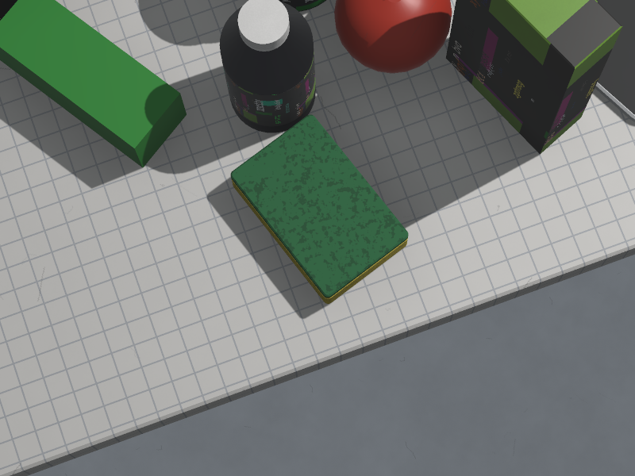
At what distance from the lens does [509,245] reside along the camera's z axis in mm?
1103

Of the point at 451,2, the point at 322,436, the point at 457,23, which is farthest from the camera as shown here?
the point at 322,436

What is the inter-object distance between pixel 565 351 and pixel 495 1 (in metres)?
1.100

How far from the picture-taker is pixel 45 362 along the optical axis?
1090mm

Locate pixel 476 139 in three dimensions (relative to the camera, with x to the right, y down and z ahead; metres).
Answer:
(0.105, -0.065, 1.120)

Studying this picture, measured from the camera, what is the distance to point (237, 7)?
1.143 meters

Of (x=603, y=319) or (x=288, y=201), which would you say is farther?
(x=603, y=319)

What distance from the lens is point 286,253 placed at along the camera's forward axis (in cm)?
109.7

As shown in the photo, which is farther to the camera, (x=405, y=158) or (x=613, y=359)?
(x=613, y=359)

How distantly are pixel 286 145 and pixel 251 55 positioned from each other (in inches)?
3.73

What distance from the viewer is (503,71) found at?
1052 mm

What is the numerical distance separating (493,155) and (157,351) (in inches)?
9.98

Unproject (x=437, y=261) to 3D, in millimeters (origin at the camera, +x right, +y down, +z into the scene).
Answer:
(78, 15, 1101)

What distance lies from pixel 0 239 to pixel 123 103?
12.3 cm

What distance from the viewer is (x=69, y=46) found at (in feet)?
3.576

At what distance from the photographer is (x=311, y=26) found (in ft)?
3.738

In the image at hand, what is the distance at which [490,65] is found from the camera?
106.6 cm
